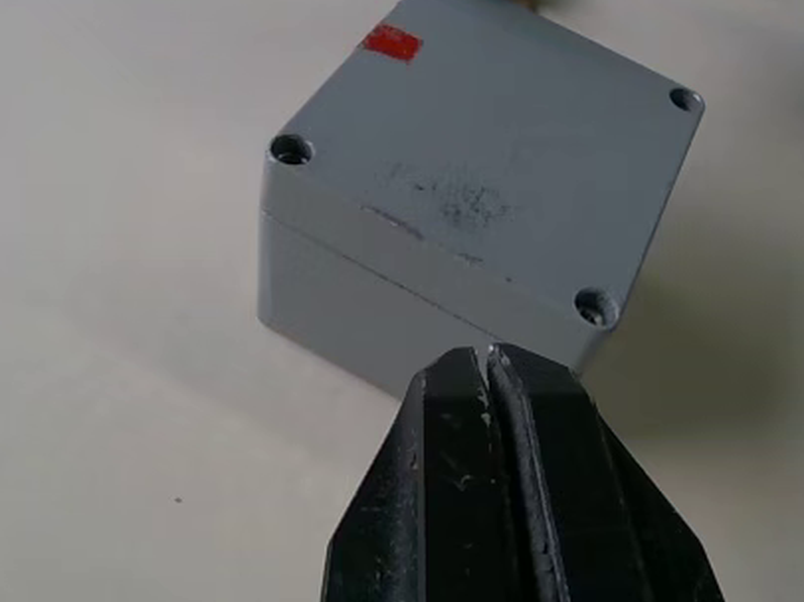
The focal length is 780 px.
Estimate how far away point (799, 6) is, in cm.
31.1
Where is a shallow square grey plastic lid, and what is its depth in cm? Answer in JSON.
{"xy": [490, 129], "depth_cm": 15.8}
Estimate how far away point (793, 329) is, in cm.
22.1
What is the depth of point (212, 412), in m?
0.17
